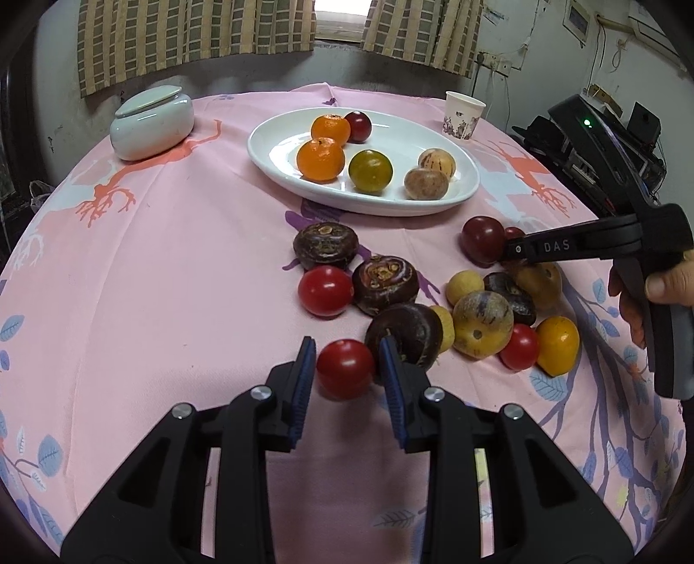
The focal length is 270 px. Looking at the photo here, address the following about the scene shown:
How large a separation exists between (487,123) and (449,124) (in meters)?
0.26

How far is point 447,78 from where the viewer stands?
33.69 inches

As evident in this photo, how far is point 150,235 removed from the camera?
0.18 meters

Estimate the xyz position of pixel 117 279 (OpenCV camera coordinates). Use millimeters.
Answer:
(-172, 3, 145)

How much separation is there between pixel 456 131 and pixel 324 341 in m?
0.41

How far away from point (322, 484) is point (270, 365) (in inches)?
2.71

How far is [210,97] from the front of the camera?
0.42 meters

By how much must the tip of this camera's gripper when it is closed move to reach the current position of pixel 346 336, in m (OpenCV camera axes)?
(0.000, 0.001, 0.021)

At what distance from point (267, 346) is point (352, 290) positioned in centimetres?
5.7

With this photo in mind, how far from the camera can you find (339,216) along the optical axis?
21.6 centimetres

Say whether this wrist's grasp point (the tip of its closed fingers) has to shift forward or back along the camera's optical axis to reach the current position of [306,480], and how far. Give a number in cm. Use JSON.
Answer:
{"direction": "back", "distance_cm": 3.3}

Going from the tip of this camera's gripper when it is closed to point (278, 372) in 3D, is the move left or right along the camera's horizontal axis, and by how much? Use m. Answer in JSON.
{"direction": "left", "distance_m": 0.025}

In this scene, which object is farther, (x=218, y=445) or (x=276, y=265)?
(x=276, y=265)

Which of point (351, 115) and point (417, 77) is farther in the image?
point (417, 77)

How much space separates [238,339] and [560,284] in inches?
9.43

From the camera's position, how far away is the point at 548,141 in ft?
2.89

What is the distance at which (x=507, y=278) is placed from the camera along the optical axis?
0.557 ft

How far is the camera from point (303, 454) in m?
0.11

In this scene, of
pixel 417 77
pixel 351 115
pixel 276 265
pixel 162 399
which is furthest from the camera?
pixel 417 77

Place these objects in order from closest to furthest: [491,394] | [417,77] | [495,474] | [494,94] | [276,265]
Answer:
[495,474]
[491,394]
[276,265]
[417,77]
[494,94]

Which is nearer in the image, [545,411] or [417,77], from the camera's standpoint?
[545,411]

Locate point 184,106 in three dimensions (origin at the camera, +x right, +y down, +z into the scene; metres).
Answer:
(-0.229, -0.237, 0.267)

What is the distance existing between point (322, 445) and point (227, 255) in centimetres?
13.8

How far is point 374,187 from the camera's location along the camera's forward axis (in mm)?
224

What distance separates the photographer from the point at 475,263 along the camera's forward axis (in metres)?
0.20

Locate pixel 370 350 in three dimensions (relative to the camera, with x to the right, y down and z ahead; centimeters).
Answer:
(1.2, 3.7, 12.8)

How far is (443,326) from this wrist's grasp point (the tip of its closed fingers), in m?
0.06
